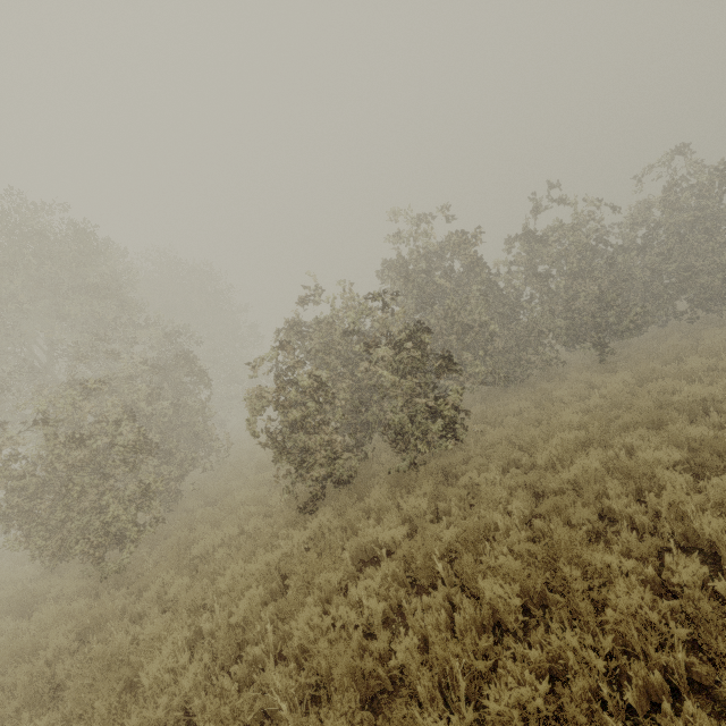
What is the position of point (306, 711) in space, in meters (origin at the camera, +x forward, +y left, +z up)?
(3.93, 0.61, -3.77)

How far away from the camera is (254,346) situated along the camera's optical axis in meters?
34.4

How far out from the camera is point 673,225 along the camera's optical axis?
13.7 m

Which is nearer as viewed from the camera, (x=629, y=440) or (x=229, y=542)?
(x=629, y=440)

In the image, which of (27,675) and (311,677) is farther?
(27,675)

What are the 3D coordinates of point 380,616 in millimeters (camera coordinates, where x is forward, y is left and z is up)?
(4562, -221, -3187)

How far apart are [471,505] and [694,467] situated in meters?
3.57

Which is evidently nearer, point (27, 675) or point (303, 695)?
point (303, 695)

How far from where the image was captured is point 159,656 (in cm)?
493

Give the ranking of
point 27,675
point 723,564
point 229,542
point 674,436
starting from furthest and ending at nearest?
1. point 229,542
2. point 674,436
3. point 27,675
4. point 723,564

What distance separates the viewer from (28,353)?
15.1m

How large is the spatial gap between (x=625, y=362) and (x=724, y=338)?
9.92 ft

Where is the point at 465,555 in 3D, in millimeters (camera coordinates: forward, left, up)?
(4844, -1370, -2566)

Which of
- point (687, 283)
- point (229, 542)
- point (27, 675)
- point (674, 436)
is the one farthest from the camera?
point (687, 283)

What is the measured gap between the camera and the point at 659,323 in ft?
56.1

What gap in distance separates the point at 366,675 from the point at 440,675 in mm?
775

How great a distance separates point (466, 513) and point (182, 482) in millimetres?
9628

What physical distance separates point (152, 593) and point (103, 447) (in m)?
5.36

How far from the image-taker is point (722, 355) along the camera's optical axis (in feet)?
34.3

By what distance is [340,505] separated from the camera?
817 cm

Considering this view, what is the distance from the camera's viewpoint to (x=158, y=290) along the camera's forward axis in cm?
2605

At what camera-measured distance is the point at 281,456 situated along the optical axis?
26.2 ft

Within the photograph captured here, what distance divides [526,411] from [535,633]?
823 centimetres
